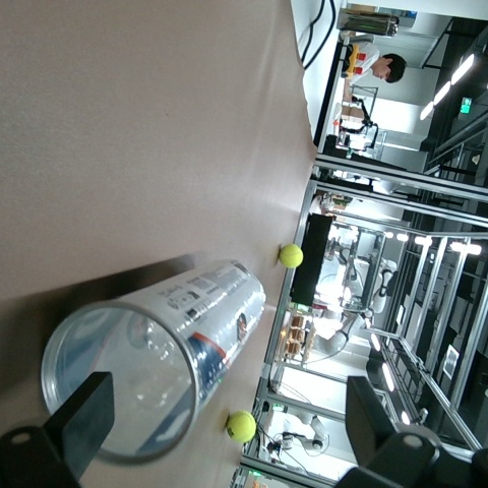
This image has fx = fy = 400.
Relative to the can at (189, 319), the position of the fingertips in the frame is lower.
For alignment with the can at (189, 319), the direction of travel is left.
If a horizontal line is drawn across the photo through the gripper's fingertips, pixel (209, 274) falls above it.
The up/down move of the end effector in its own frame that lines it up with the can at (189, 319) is 0.025 m up.
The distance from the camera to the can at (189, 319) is 0.193 m.
